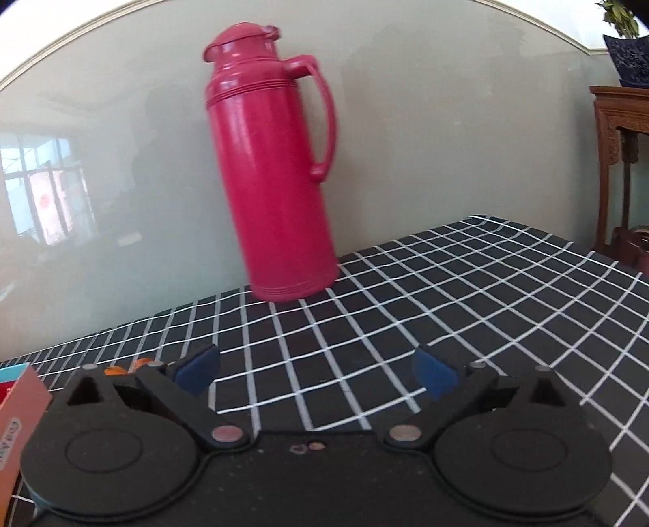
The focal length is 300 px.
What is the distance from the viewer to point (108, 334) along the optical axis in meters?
0.402

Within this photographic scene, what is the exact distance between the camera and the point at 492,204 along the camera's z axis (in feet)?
1.948

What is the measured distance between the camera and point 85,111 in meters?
0.333

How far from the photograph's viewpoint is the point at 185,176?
0.426 meters

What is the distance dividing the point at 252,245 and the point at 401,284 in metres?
0.203

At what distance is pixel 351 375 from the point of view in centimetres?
25.0

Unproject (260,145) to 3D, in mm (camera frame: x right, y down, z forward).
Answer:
(-70, -157, 336)

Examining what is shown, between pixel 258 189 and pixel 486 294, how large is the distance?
303mm

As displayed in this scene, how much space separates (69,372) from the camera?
0.310m

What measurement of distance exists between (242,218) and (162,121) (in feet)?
0.732

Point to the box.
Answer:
[20,399]

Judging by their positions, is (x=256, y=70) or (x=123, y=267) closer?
(x=256, y=70)

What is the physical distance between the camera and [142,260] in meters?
0.445

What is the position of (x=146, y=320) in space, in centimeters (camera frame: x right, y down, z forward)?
(-27.9, 7.4, 42.7)

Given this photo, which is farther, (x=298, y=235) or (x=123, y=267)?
(x=123, y=267)

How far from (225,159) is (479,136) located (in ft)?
1.712

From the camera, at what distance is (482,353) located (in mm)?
231
